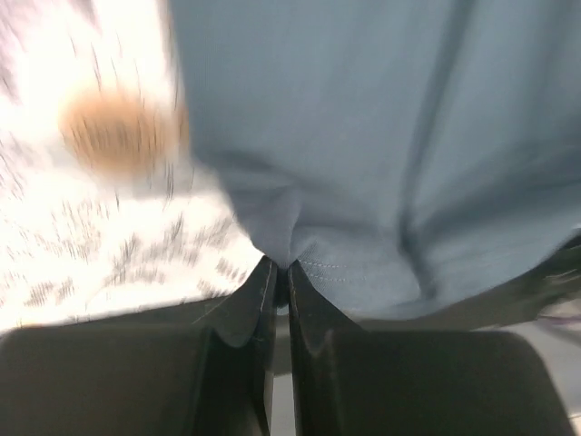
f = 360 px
sensor-to-pixel (524, 327) distance (inches):
13.9
sensor-to-pixel (309, 95) distance (inches):
6.5
which farther pixel (507, 222) vs pixel (85, 24):
pixel (507, 222)
sensor-to-pixel (234, 360) distance (inches):
2.0
camera range to pixel (452, 171) (inches):
8.0
3D distance between pixel (452, 171) and pixel (507, 222) (inches):
1.8
distance from pixel (309, 95) to pixel (85, 24) (inches):
3.6
